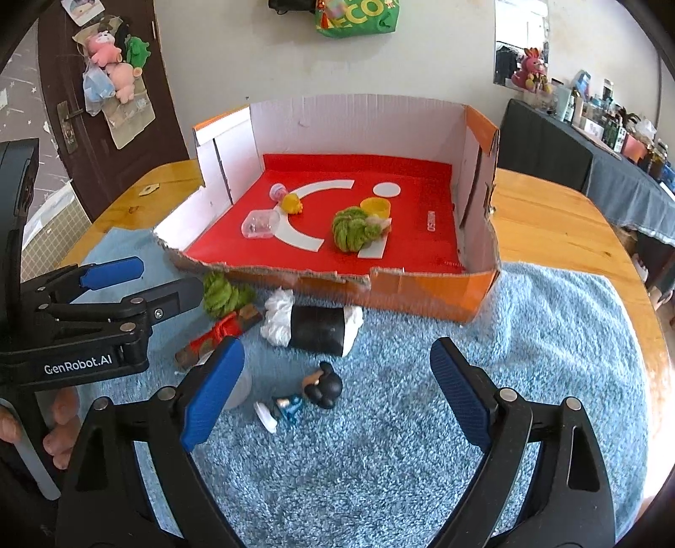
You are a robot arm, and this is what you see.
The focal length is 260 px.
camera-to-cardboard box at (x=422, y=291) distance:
14.2 cm.
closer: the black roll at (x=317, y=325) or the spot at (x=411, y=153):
The black roll at (x=317, y=325).
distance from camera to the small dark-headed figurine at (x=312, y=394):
12.9 cm.
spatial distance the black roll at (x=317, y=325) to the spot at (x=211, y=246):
15.2 cm.
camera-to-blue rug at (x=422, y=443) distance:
11.6 cm.
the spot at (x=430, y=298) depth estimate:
14.8 cm.
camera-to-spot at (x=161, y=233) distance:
20.7 cm.
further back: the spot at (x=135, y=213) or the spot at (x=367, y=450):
The spot at (x=135, y=213).
